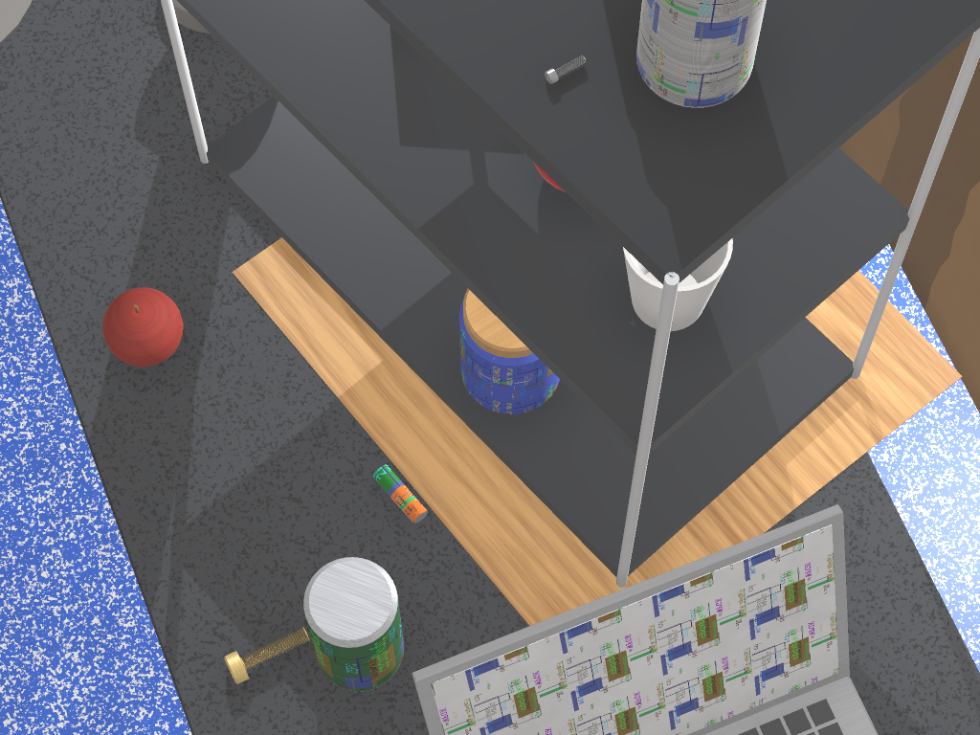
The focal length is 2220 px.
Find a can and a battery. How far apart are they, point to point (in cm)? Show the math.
Can: pixel (354, 623), depth ≈ 154.3 cm
Battery: pixel (400, 494), depth ≈ 169.7 cm
Difference across the image ≈ 8.5 cm
Depth difference = 169.7 - 154.3 = 15.4 cm
Straight-line distance = √(difference across the image² + depth difference²) = √(8.5² + 15.4²) = 17.6 cm
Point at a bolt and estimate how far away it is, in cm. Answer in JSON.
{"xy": [251, 660], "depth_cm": 164.3}
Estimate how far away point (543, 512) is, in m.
1.704
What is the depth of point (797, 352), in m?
1.741
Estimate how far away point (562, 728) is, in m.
1.553
